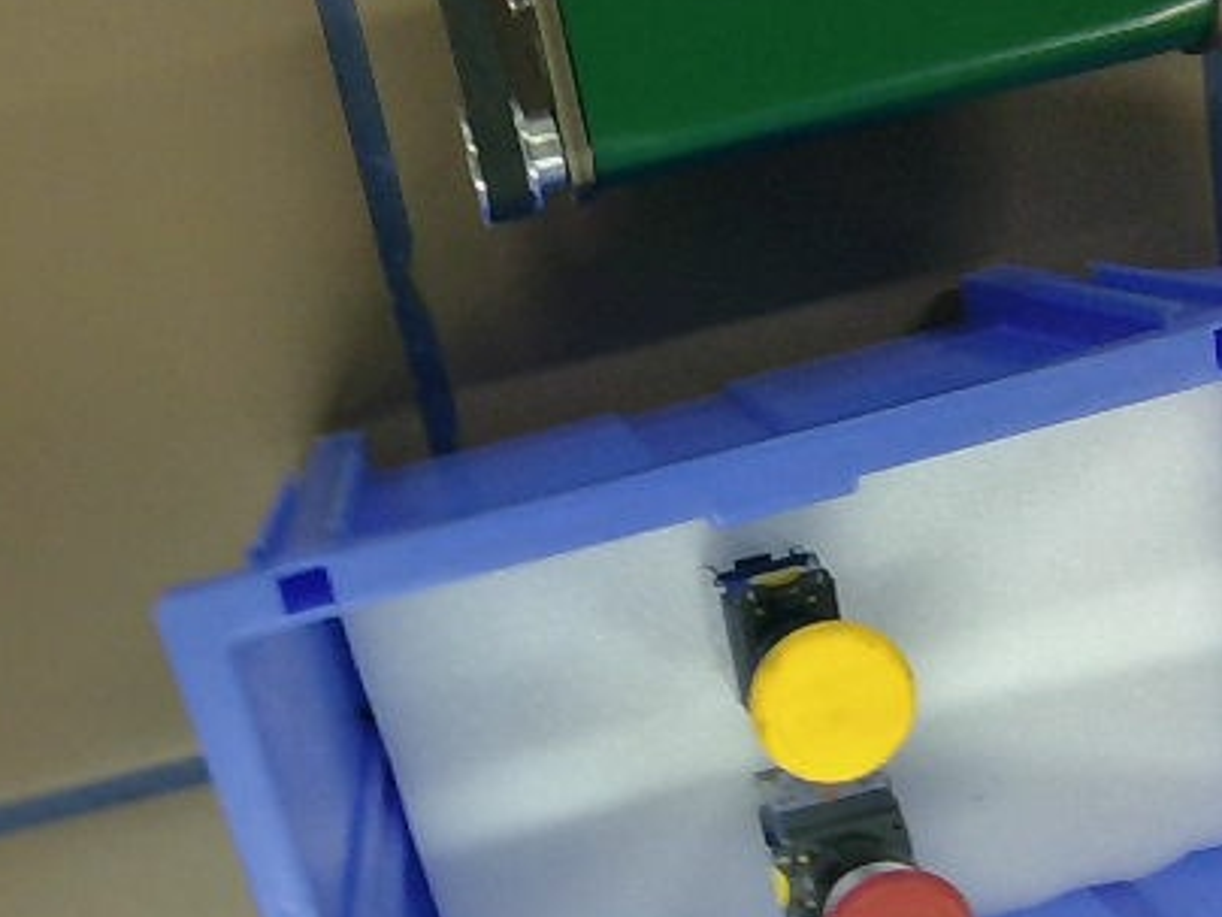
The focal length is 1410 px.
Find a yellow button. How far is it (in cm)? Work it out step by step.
Pixel: (833, 691)
Opposite edges: (751, 702), (914, 702)
Size in the image = 914 - 751 = 163 px
Real size: about 3.8 cm
Depth = focal length * real size / size in the image = 1410 * 3.8 / 163 = 32.9 cm
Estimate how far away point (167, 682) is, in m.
0.418
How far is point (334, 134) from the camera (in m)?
0.383
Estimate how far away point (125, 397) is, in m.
0.396
